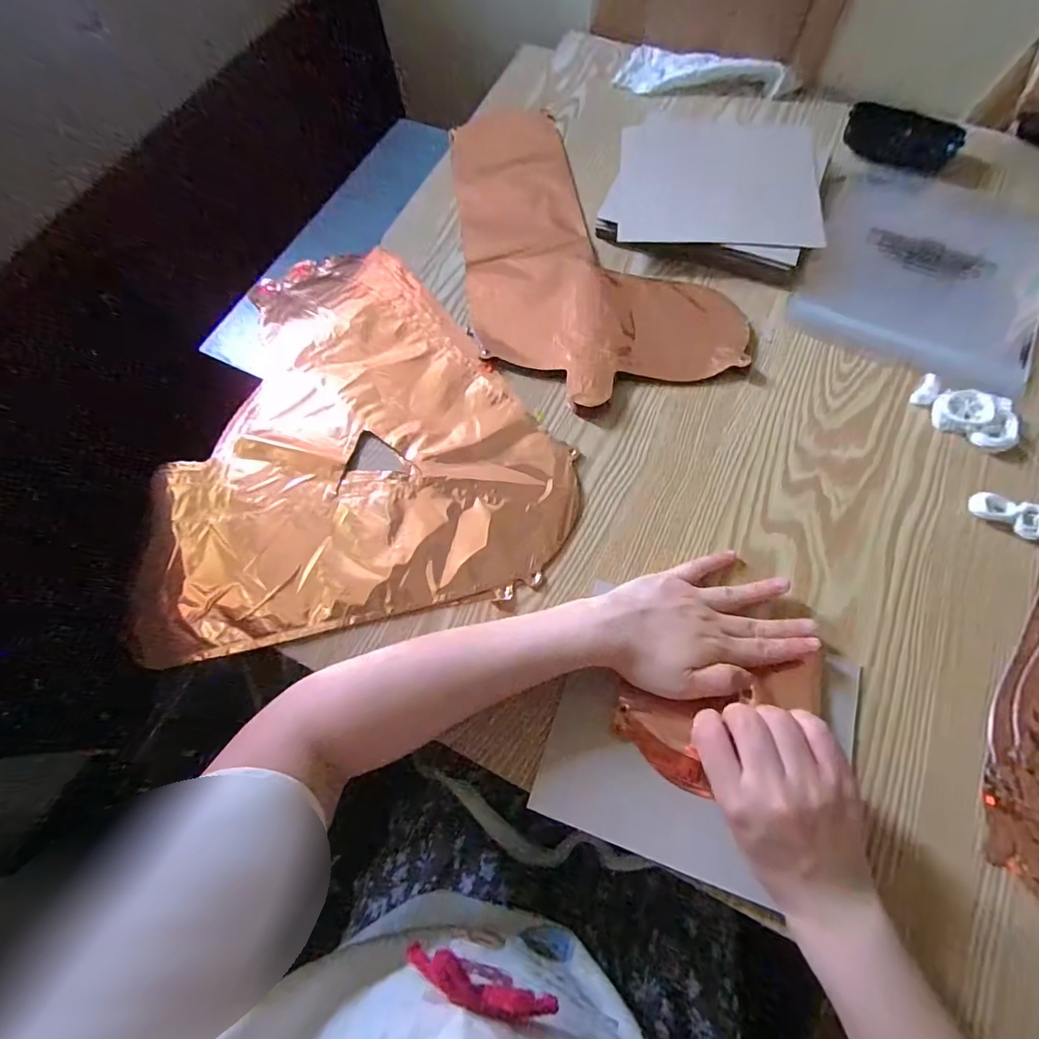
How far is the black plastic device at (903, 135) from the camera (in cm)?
52.7
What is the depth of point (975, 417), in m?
0.393
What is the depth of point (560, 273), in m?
0.494
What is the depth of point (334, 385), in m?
0.431
